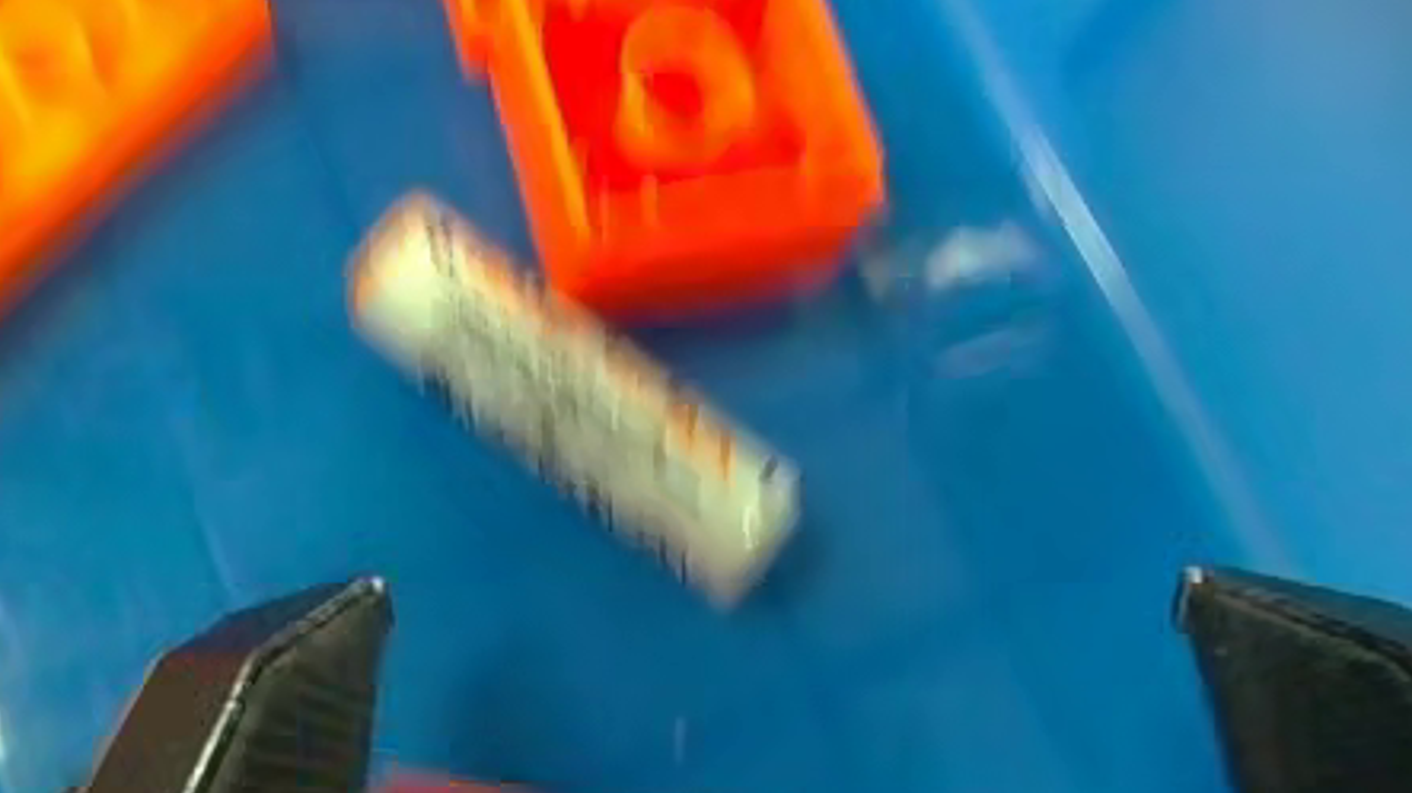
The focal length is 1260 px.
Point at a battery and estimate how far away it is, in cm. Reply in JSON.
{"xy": [527, 371], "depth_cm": 11.7}
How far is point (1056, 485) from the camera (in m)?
0.13
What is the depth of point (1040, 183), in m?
0.14
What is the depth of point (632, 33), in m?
0.12
